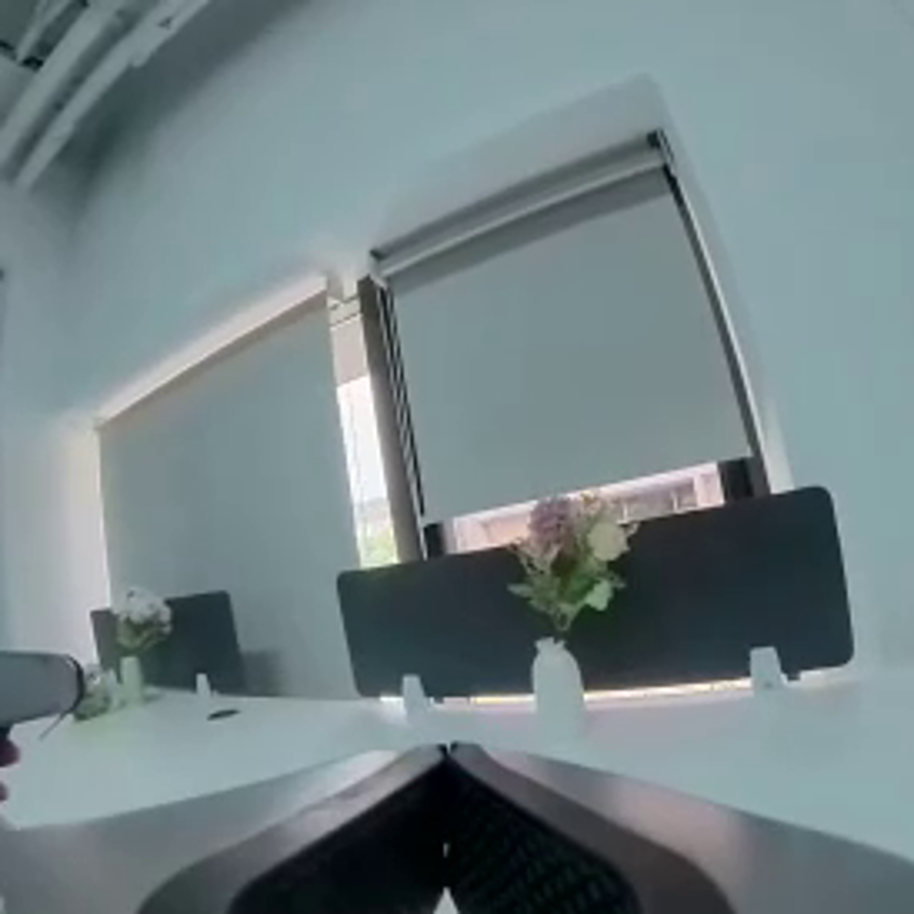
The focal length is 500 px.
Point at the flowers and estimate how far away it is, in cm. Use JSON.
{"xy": [565, 562], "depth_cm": 57.3}
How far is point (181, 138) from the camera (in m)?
1.34
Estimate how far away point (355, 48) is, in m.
1.01
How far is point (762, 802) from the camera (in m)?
0.35
